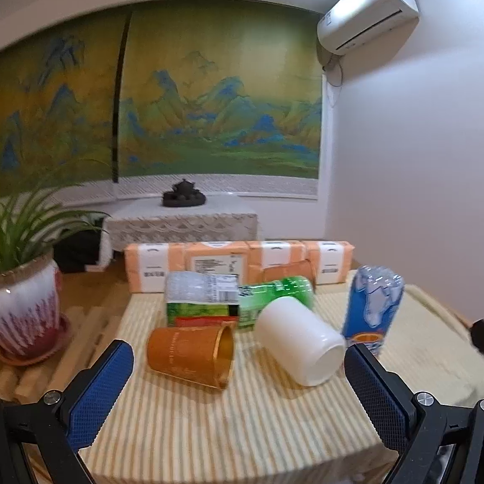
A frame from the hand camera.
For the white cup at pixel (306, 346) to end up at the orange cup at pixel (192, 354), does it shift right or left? left
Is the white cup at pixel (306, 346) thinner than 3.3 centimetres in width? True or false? false
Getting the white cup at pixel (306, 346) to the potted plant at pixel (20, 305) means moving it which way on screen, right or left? left
